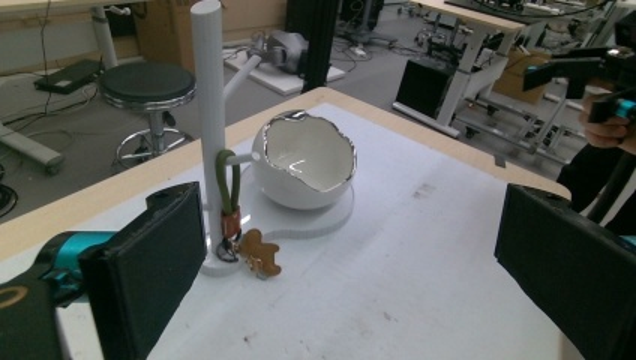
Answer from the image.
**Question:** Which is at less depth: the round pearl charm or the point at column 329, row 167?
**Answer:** no round pearl charm in view

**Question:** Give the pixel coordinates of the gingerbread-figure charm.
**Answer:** column 260, row 252

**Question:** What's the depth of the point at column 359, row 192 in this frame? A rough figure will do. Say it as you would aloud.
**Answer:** fifty centimetres

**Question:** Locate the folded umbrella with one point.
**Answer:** not in this picture

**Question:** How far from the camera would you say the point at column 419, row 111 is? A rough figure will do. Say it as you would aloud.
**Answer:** two hundred twenty-seven centimetres

